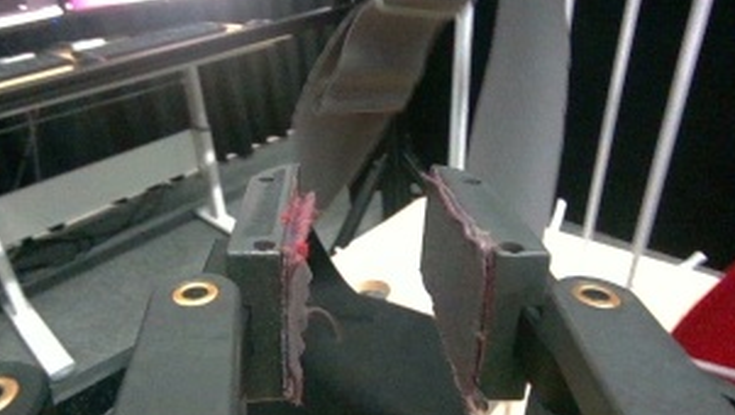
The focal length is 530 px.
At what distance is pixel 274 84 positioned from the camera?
257.4 centimetres

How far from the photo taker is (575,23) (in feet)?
4.691

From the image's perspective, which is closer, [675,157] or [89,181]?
[675,157]

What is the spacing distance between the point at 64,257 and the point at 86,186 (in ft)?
1.355

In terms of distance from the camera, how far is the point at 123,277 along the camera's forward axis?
171.2cm

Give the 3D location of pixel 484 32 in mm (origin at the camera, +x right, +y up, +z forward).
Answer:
(338, 511, 1571)

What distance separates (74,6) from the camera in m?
1.389

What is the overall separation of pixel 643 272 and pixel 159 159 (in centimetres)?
151.9

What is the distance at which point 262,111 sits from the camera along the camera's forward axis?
2.567m

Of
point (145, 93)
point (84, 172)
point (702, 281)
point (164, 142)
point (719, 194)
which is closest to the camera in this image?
point (702, 281)

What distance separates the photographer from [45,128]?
178.7 cm

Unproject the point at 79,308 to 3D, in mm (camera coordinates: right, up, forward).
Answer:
(-897, -317, 1570)

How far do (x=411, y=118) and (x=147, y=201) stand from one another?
1174mm

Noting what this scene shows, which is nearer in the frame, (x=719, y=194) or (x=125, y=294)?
(x=719, y=194)

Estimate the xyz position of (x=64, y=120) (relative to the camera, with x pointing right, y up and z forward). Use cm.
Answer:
(-111.6, 32.0, 183.4)

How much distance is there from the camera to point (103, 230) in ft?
6.477

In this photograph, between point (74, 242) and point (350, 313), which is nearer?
point (350, 313)

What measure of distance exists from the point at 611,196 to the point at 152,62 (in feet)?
4.193

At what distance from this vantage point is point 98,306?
62.01 inches

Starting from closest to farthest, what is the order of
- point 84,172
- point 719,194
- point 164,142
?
point 719,194 → point 84,172 → point 164,142

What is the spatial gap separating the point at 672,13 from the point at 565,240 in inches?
34.28

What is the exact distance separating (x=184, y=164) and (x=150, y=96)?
1.422 feet

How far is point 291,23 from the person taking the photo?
4.409ft
